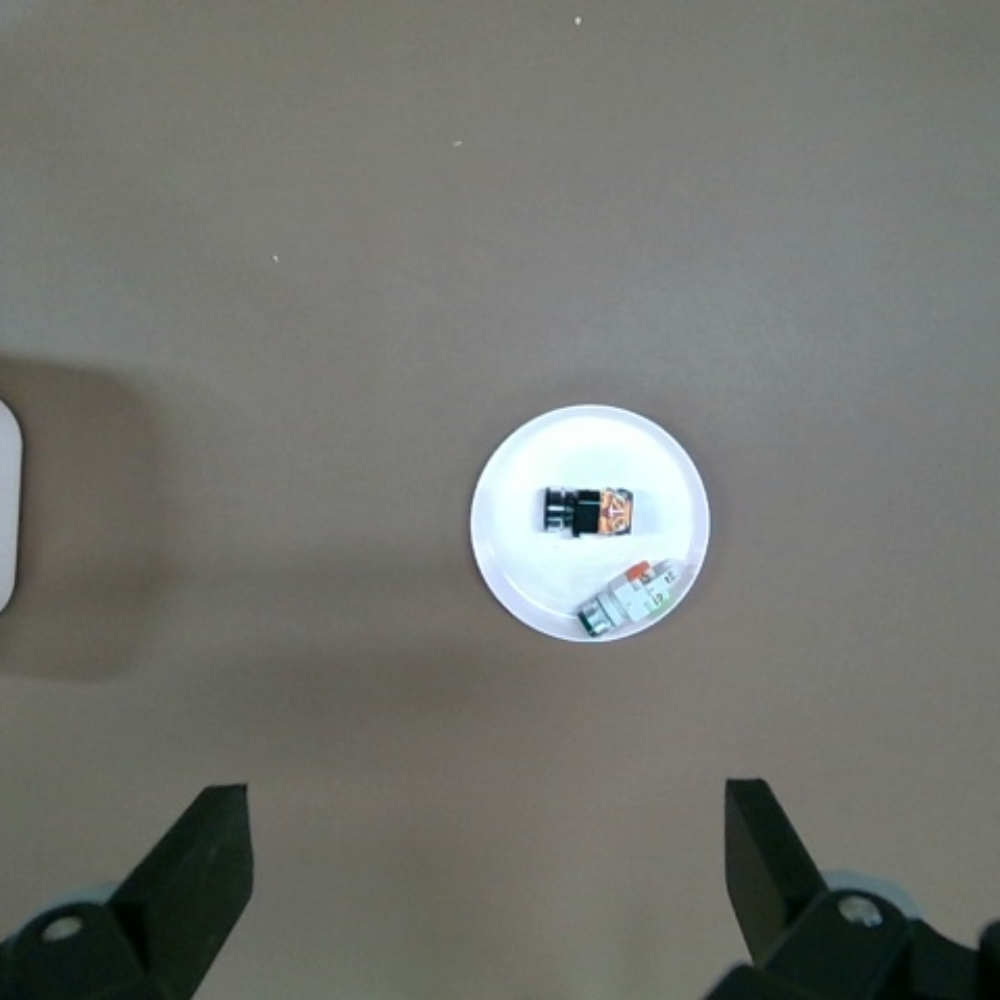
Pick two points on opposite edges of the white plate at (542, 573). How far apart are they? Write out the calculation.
Physical size ≈ 18.6 cm
Edge pixels: (471, 523), (709, 523)
Size in the image = 709 - 471 = 238 px
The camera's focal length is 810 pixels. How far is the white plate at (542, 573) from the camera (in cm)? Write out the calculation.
Depth = focal length * physical size / size in the image = 810 * 18.6 / 238 = 63.3 cm
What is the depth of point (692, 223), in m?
0.620
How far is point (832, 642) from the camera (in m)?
0.647
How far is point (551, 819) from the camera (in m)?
0.667
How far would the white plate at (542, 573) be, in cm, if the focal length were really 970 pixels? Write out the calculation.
Depth = focal length * physical size / size in the image = 970 * 18.6 / 238 = 75.8 cm
